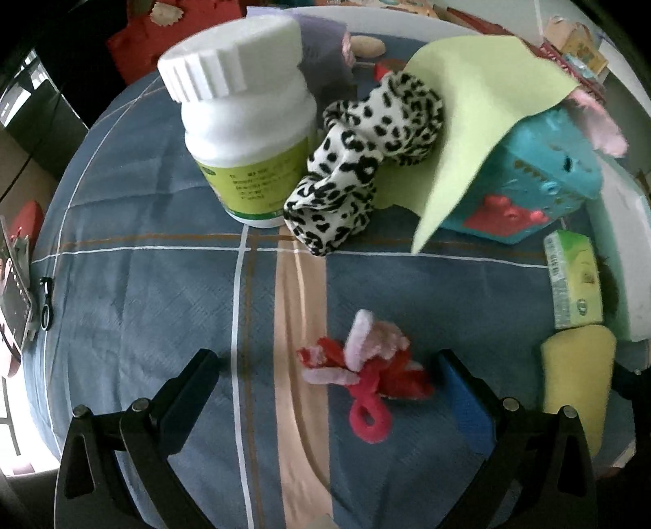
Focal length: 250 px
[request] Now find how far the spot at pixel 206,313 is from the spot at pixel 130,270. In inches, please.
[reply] 3.1 inches.
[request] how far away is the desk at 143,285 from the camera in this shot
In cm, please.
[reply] 14.2 centimeters.
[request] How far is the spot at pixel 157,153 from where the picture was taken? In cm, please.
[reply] 18.8 centimeters.
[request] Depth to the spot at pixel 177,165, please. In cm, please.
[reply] 17.9 centimeters.
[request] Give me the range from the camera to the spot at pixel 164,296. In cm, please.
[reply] 14.0 centimeters.
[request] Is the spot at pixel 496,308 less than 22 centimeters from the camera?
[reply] Yes.
